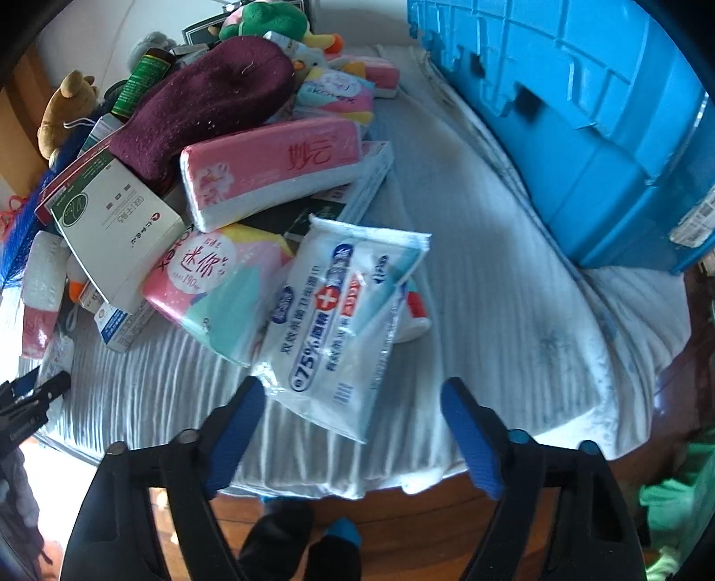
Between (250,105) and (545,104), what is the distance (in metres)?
0.232

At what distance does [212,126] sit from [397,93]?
10.62 inches

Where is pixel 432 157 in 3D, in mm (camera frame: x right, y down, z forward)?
(73, -136, 224)

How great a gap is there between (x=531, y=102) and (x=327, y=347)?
0.259m

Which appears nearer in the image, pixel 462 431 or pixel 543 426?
pixel 462 431

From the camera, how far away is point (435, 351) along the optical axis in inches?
5.94

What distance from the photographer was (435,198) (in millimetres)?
200

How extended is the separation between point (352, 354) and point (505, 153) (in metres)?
0.264

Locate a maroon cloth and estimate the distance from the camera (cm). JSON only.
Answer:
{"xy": [210, 98], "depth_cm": 14.5}

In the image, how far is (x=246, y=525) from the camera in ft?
2.012

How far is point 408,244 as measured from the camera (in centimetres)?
13.7

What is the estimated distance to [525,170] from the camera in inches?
7.97

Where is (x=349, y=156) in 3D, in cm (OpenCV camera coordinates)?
(-0.3, -10.2, 17.1)

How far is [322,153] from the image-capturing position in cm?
15.8

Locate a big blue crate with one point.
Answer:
(581, 125)

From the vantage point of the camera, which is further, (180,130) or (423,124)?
(423,124)

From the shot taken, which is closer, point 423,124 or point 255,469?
point 255,469

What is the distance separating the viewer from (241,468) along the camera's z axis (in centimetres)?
13.4

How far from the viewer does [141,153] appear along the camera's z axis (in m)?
0.135
